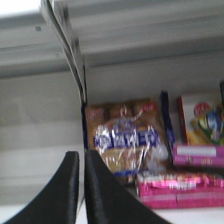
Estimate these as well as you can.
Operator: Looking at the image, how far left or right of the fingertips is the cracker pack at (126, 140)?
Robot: right 10.3 cm
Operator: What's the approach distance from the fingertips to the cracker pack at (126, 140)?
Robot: approx. 34.8 cm
